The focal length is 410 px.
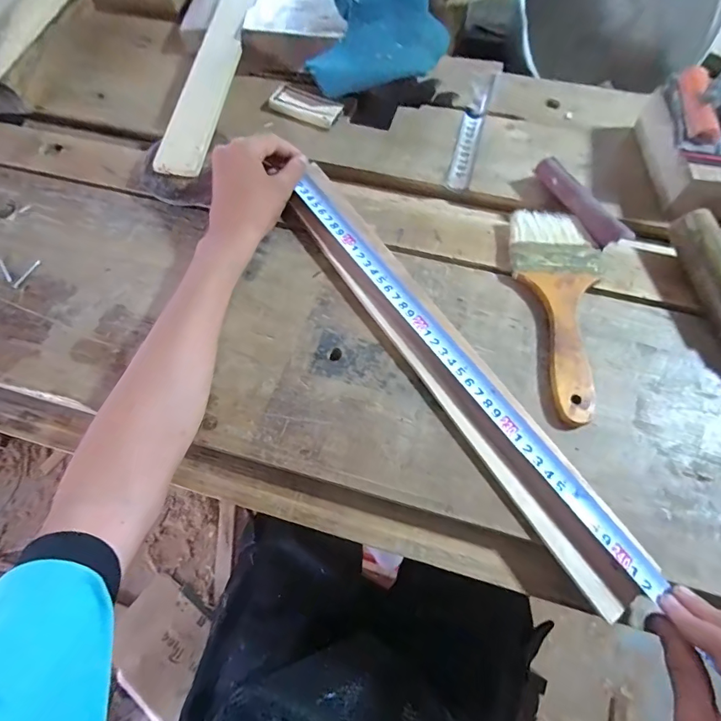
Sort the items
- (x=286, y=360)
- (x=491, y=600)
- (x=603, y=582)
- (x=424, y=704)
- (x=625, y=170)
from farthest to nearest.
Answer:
(x=491, y=600)
(x=625, y=170)
(x=424, y=704)
(x=286, y=360)
(x=603, y=582)

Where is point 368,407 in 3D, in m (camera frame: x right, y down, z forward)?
(0.006, 0.034, 0.303)

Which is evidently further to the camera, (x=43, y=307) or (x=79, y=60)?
(x=79, y=60)

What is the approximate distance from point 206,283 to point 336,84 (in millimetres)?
257

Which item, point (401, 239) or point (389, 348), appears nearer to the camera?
point (389, 348)

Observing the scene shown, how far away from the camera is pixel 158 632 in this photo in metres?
0.98

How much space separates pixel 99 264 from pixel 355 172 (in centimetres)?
24.7

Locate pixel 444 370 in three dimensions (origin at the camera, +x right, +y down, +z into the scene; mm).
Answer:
(62, 7, 307)

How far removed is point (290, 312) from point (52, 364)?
0.19m

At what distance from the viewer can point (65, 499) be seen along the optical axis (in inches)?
9.15

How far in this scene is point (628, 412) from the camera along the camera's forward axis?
0.983 ft

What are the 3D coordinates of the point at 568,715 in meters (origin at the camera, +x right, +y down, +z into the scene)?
(0.457, 0.780, 0.906)

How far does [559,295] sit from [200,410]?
0.29 meters

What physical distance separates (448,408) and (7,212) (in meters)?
0.45

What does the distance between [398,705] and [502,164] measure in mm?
494

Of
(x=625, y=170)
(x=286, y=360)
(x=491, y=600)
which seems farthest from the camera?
(x=491, y=600)

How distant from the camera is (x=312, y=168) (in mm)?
391

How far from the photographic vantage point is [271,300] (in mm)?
344

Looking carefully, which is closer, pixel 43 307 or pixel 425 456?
pixel 425 456

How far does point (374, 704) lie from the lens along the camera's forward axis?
0.34m

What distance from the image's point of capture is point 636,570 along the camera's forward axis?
9.84 inches

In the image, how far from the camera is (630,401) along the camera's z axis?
302 millimetres

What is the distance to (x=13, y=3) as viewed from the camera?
0.41 metres
